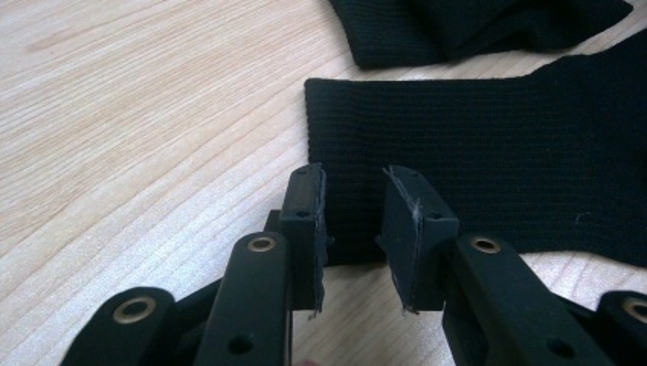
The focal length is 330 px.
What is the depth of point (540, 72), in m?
0.138
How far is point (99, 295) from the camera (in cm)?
10.4
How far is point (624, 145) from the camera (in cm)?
10.6
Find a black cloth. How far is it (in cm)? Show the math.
Position in the image: (403, 32)
Opposite edges: (347, 33), (594, 33)
Size in pixels = 594 − 347 = 247 px
Actual size ≈ 11.1 cm
Depth = focal length × actual size ÷ size in pixels = 330 × 11.1 ÷ 247 = 14.8 cm
